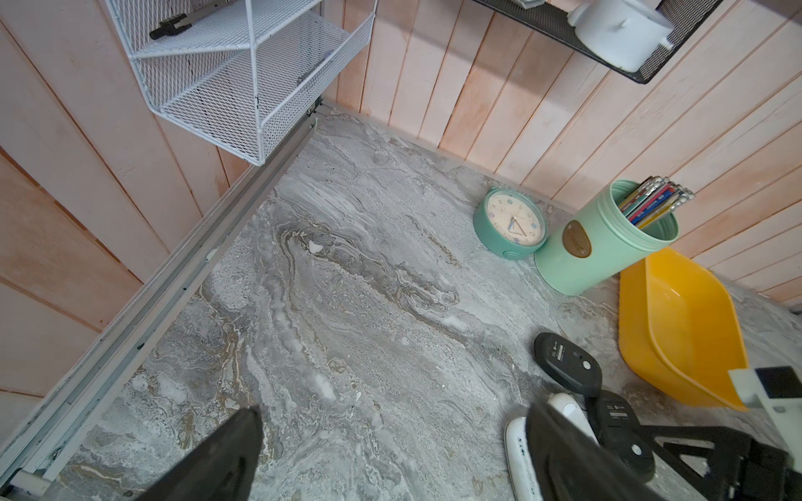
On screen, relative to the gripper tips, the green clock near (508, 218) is higher.
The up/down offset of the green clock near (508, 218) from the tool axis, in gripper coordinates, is 0.07 metres down.
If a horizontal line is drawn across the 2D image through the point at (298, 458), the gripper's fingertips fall above it.
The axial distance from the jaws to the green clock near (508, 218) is 0.39 metres.
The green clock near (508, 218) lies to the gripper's right.
